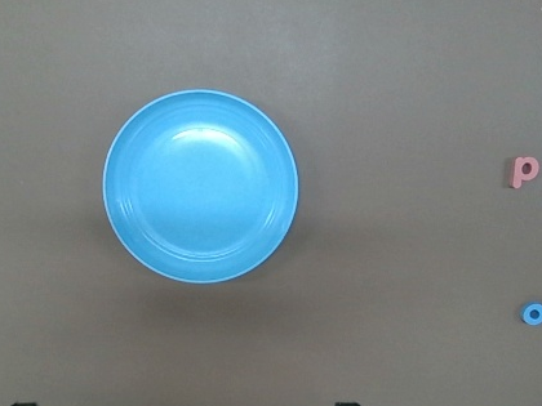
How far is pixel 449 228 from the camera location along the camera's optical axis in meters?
0.553

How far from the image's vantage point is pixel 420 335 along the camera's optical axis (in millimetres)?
570

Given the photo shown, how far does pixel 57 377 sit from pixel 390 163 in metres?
0.441

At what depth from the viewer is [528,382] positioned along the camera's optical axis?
58.9 cm

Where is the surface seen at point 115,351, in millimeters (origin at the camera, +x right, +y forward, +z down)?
(-176, 546, 169)

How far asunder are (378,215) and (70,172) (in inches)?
13.01

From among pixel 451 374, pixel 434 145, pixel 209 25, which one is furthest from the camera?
pixel 451 374

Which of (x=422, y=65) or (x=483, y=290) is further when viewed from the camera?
(x=483, y=290)

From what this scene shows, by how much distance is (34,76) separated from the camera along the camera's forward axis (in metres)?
0.495

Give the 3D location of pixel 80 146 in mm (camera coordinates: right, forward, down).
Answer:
(-200, 509, -60)

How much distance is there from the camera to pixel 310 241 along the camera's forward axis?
0.544 metres

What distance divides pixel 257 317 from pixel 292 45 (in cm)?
29.0

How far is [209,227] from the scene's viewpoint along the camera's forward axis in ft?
1.731

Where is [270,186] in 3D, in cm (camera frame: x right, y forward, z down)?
(-0.2, 52.3, -1.7)

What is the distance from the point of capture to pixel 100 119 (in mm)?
507

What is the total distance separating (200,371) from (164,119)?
0.284 metres

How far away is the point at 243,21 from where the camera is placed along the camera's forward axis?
50.4cm

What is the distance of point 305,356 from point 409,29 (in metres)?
0.362

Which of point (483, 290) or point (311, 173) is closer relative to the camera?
point (311, 173)

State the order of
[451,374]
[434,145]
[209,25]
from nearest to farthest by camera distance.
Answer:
1. [209,25]
2. [434,145]
3. [451,374]

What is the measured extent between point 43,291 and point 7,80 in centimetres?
22.9

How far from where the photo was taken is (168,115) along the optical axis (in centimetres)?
50.2
